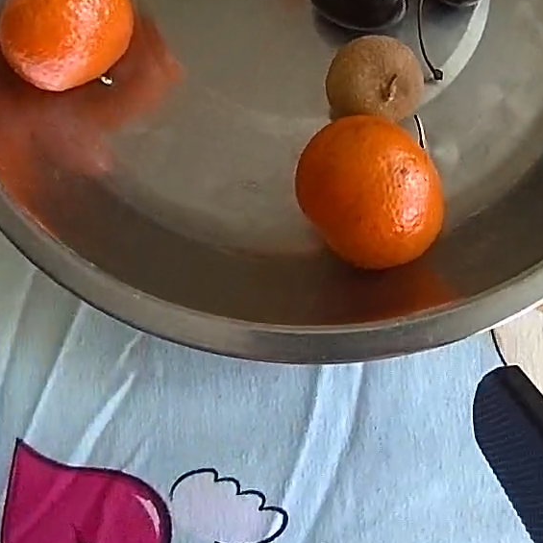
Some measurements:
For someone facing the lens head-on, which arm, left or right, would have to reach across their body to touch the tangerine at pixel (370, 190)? right
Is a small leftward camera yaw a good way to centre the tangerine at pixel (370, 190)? no
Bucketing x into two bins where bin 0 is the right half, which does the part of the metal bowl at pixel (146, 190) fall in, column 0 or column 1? column 1
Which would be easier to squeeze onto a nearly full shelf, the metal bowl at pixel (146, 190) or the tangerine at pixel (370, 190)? the tangerine
